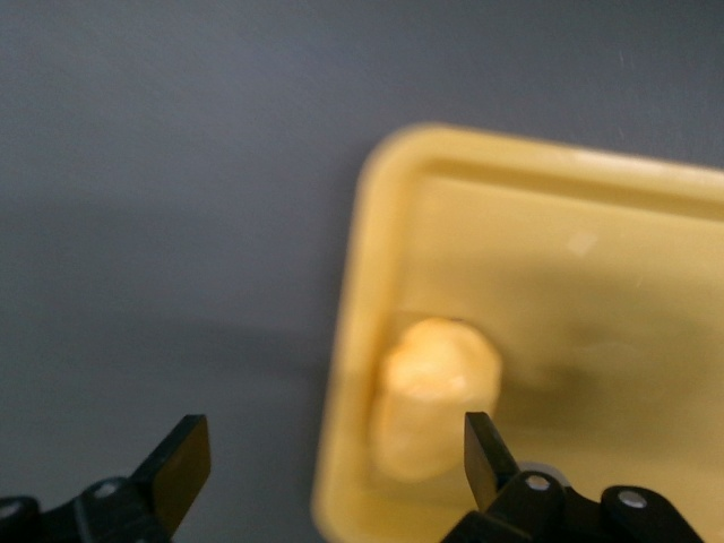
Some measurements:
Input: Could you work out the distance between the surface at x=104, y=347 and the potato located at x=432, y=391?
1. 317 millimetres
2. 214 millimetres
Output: 2
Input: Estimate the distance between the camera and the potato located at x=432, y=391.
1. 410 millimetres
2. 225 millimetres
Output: 2
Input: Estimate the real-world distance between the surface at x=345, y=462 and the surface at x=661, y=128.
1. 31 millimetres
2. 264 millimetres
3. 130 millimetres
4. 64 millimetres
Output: 2
